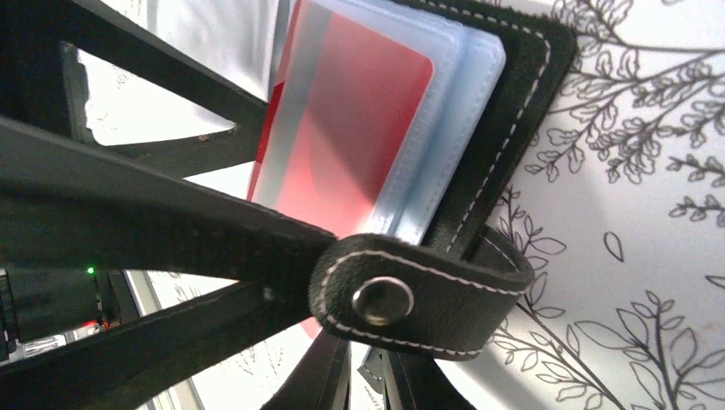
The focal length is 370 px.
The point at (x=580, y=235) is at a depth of 7.1 cm.
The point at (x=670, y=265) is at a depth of 6.2 cm.
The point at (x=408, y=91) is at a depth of 8.0 cm.
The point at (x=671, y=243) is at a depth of 6.2 cm.
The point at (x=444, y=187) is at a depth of 7.9 cm.
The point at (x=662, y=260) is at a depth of 6.3 cm.
